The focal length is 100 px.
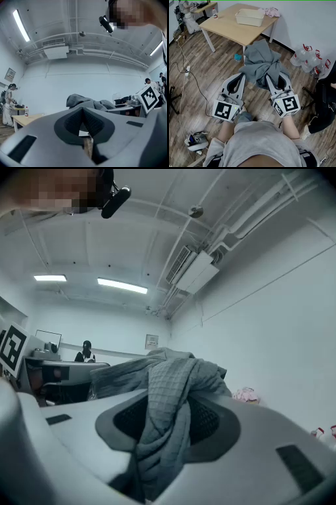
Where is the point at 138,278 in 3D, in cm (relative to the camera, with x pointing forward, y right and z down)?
(254.9, -84.8, -168.2)

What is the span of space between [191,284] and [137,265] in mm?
1467

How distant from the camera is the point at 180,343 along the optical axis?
309.2 centimetres

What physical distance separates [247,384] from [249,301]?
3.926 feet

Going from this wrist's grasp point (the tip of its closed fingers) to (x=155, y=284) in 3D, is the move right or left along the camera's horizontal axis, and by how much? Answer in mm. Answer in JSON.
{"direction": "left", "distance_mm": 367}

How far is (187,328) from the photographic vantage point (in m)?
2.81

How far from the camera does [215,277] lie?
2.00 m

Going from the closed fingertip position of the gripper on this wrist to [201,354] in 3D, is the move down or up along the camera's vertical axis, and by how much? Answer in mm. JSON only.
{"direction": "down", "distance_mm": 324}

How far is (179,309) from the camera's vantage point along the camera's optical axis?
338.8 cm

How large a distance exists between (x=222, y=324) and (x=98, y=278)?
2.81 m

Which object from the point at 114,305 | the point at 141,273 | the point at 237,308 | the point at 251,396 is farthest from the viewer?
the point at 114,305

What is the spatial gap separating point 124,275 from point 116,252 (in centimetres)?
70.2

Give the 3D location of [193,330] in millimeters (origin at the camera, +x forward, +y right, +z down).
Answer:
(2500, 664, -161)

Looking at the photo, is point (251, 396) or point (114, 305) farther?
point (114, 305)

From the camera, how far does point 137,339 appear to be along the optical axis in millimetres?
3424

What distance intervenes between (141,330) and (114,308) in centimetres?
129.3

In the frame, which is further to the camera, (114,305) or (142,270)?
(114,305)

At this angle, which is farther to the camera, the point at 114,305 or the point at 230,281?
the point at 114,305

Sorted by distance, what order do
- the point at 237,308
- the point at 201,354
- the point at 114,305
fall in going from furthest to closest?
the point at 114,305 → the point at 201,354 → the point at 237,308

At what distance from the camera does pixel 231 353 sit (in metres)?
1.42

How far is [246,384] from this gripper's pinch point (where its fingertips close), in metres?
1.56

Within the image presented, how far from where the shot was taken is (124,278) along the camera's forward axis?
8.250 feet

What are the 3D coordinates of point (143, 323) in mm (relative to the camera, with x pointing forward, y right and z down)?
(3623, -915, -502)

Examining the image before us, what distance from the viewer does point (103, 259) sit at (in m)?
1.87

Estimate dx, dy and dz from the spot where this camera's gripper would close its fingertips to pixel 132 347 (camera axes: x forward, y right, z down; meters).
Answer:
(3.189, -1.223, 0.316)

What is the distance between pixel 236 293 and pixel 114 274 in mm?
3031

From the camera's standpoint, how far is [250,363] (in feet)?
3.60
